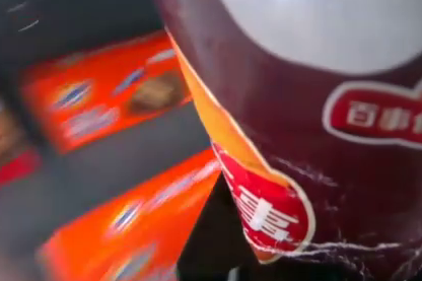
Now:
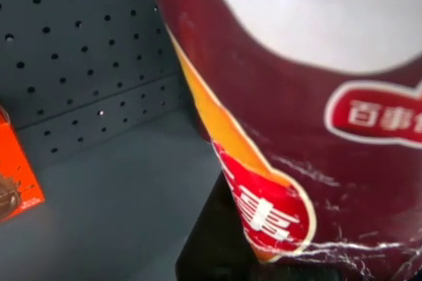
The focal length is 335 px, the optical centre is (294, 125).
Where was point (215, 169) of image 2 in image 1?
hidden
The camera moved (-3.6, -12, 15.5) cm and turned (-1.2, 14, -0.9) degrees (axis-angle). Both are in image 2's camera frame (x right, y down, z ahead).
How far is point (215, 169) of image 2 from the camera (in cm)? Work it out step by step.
Match in image 1: hidden, so can't triangulate
Depth ≈ 36.7 cm
